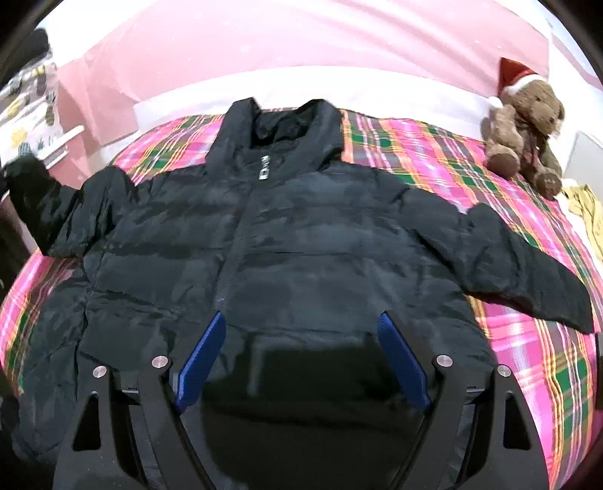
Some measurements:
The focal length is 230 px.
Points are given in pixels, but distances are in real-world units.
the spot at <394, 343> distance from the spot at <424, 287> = 12.8 centimeters
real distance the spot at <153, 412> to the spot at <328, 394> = 11.9 centimeters
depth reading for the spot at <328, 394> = 13.3 centimeters
